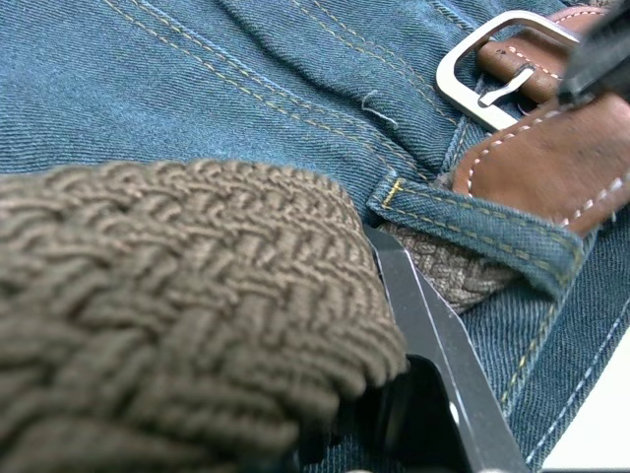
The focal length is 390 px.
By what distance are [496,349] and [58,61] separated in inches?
5.46

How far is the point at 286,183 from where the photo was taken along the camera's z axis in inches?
2.77

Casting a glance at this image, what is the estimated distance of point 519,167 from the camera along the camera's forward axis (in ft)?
0.301

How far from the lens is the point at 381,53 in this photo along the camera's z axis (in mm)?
125

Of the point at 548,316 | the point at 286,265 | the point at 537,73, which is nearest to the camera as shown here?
the point at 286,265

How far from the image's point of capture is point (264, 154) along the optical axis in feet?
0.331

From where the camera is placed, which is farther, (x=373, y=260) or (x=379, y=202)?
(x=379, y=202)

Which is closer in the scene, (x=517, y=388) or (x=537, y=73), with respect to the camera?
(x=517, y=388)

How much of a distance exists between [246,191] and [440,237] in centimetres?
4.5

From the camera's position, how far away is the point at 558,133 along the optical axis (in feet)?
0.296

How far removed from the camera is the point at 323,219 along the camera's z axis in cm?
6.7

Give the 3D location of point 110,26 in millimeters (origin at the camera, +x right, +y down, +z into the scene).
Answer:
(-65, -66, 125)

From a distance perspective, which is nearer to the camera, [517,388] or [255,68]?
[517,388]

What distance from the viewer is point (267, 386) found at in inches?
2.00

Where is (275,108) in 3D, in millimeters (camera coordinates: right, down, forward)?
(-11, -36, 114)

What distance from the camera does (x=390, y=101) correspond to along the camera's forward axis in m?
0.116

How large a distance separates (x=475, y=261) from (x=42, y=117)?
10.8 centimetres

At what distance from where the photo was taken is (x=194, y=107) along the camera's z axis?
11.1 centimetres

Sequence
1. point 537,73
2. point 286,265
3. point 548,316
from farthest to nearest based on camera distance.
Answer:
1. point 537,73
2. point 548,316
3. point 286,265

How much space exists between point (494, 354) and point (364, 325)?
0.138ft

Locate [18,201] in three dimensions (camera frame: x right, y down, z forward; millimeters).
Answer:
(-40, -4, 53)

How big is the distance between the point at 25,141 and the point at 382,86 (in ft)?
0.315
